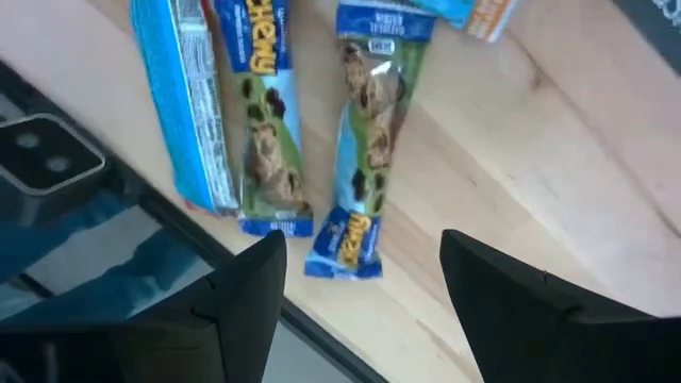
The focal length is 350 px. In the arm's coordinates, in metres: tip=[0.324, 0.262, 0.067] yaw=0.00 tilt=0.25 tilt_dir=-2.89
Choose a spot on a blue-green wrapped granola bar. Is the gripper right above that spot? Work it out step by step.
Blue-green wrapped granola bar: at (366, 160)
Where the gripper would land: (391, 182)
Offset right in the picture: about -0.011 m
Offset up in the picture: about 0.012 m
Picture right, in the arm's axes = (cos(yaw), sin(yaw)) = (cos(0.00), sin(0.00)) = (1.000, 0.000)
Picture up, in the arm's axes = (-sin(yaw), cos(yaw)) = (0.000, 1.000)
Move = offset right * picture right + offset up * picture up = -0.011 * (1.000, 0.000) + 0.012 * (0.000, 1.000) = (-0.011, 0.012) m
New position = tip + move = (0.324, 0.262) + (-0.011, 0.012) = (0.313, 0.274) m
Length of the move = sqrt((-0.011)^2 + 0.012^2) = 0.016 m
Lined up (within 0.02 m)? 0.016 < 0.02, so yes
